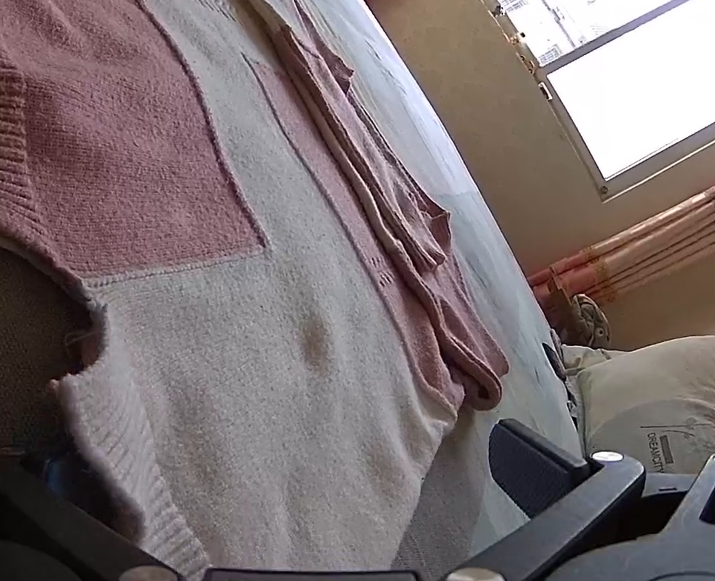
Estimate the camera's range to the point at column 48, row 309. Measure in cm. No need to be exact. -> roughly 14 cm
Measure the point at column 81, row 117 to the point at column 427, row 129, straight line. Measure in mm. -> roughly 950 mm
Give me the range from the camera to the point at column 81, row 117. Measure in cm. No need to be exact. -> roughly 17 cm
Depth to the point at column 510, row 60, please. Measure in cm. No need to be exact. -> roughly 250 cm
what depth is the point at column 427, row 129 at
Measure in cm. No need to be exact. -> roughly 106 cm
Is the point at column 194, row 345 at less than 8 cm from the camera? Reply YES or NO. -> NO
